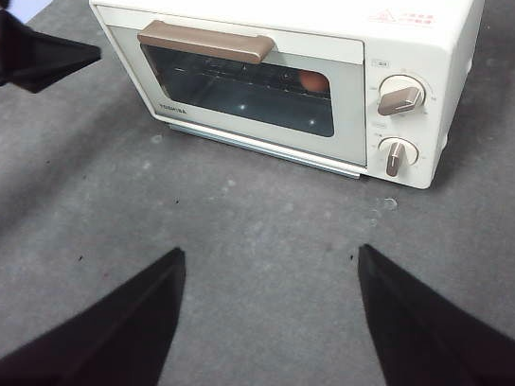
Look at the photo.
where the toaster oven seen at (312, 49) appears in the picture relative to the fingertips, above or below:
above
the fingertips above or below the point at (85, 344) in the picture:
above
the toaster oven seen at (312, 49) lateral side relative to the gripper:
right
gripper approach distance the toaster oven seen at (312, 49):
26.2 cm
